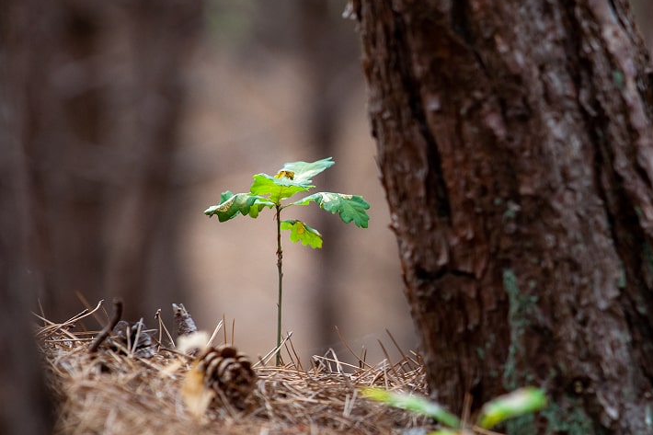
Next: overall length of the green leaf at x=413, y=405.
7.1 centimeters

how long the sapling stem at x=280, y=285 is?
16.0 centimeters

